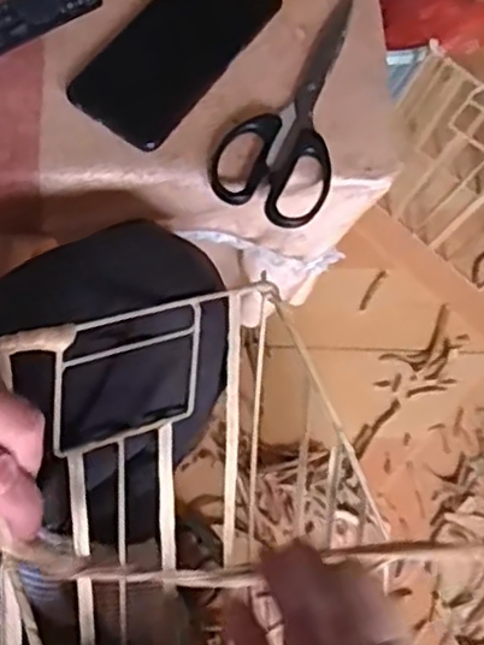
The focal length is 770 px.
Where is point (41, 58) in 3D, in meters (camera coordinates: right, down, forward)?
(-0.138, -0.184, 0.501)

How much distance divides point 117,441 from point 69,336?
0.08 meters

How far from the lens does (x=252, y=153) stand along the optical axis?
50.3 cm

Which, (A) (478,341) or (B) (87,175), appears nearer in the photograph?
(B) (87,175)

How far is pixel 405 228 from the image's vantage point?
3.217 feet

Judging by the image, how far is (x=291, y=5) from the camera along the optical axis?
1.774 ft

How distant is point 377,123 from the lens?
1.800ft

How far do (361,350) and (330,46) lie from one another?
1.541 feet

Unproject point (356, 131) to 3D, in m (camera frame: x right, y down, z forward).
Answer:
(0.078, -0.133, 0.533)

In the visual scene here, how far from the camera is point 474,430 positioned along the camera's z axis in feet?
3.08

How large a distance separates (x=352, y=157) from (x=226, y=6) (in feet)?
0.47

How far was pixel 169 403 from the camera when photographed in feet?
1.51

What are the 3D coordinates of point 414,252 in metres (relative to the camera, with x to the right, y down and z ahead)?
(0.208, -0.092, 0.980)

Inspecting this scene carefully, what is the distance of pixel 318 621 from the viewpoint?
31.6cm

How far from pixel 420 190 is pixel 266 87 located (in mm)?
517

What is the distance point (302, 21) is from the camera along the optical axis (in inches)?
21.48

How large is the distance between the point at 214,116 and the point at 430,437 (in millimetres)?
544

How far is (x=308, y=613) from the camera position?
32.0 cm

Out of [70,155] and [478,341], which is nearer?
[70,155]

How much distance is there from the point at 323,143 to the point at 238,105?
6.2 centimetres
